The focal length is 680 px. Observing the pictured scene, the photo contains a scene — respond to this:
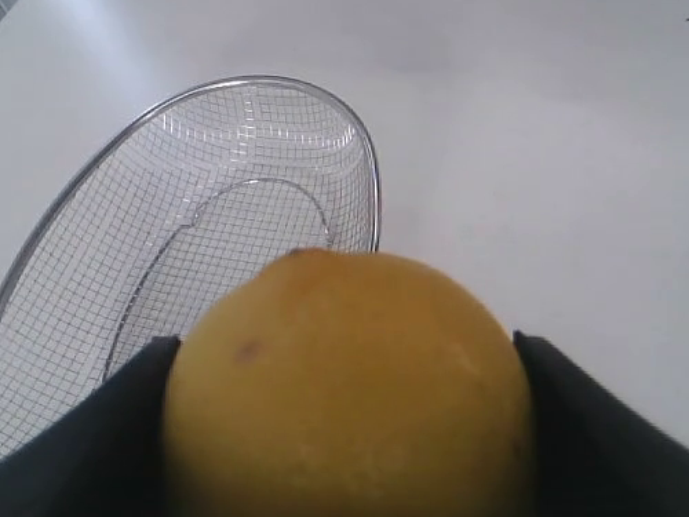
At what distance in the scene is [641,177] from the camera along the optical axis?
16.89 inches

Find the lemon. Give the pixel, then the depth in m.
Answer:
[349, 407], 0.085 m

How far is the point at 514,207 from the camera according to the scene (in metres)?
0.439

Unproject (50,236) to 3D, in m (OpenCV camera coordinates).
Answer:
(-0.183, -0.014, 0.423)

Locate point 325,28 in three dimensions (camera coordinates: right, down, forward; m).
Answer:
(-0.016, -0.203, 0.587)

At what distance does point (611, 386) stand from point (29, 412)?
322 mm

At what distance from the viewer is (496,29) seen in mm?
534

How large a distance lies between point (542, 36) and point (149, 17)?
0.382 m

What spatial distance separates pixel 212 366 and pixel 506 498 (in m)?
0.042

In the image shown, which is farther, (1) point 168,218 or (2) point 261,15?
(2) point 261,15

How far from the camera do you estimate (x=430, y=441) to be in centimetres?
8.5

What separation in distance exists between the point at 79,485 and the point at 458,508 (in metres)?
0.044

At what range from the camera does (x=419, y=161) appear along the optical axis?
1.567 ft

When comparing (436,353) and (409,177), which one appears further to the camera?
(409,177)

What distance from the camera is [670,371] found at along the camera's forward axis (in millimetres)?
363

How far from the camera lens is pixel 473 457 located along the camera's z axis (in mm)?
87

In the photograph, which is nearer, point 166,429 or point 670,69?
point 166,429

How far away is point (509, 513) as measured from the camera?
9.1 centimetres
